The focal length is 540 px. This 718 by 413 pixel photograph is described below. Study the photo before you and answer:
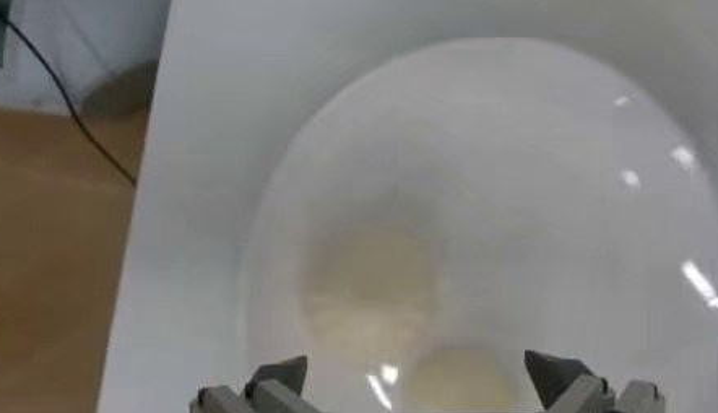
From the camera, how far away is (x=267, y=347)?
314mm

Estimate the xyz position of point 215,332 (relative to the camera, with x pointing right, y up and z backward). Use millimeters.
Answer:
(-86, -76, -325)

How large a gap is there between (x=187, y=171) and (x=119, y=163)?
827mm

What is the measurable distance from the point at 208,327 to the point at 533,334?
20.6cm

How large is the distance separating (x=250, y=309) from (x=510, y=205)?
0.565ft

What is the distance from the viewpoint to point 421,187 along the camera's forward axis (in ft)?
1.08

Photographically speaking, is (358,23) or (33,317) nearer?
(358,23)

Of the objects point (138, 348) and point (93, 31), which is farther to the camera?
point (93, 31)

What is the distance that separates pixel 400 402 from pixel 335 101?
0.619ft

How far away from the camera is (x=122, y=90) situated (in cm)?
91.9

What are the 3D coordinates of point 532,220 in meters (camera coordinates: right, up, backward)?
(0.112, -0.009, -0.339)

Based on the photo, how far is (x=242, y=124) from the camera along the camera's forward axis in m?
0.33

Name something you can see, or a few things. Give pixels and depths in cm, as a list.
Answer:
- baozi (367, 285): 32.8 cm

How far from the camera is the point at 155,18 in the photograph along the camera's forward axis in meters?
0.84

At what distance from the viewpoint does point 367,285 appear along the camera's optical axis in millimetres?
328

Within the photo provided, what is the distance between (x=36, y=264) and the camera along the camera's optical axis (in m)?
1.05

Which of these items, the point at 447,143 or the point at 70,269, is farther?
the point at 70,269

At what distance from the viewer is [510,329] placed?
0.34m
